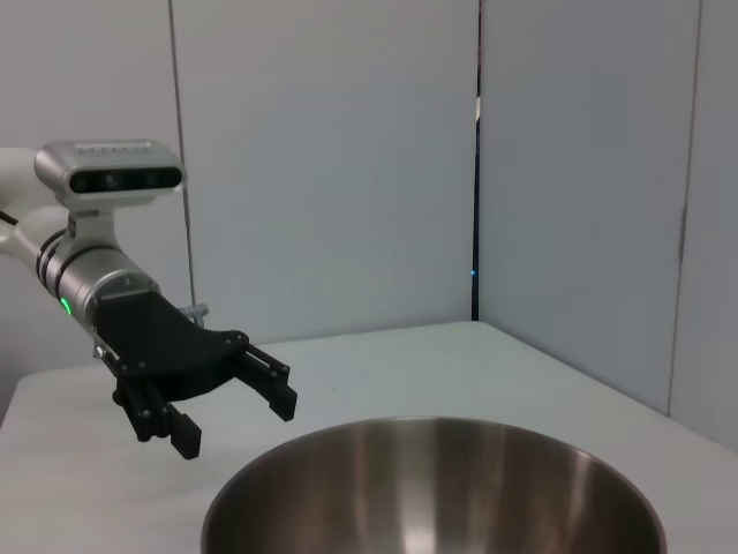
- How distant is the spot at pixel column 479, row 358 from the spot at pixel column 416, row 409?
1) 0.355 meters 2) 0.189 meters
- 2) 0.189 meters
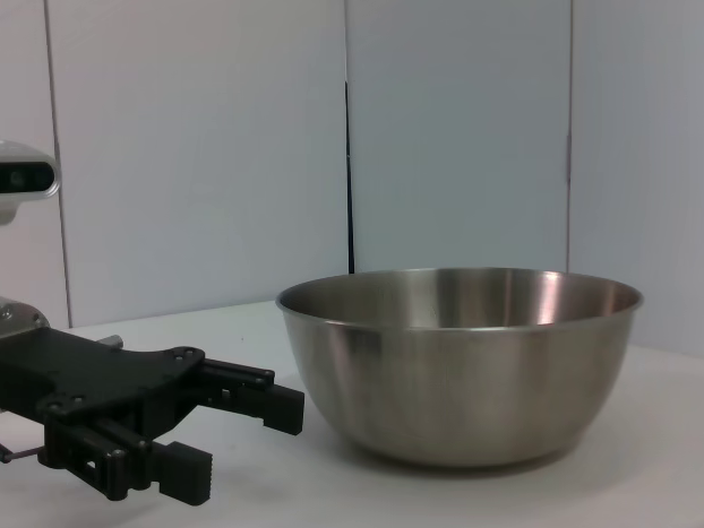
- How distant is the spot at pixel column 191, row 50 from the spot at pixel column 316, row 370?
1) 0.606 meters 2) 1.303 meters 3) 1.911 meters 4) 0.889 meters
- 1) 0.606 meters
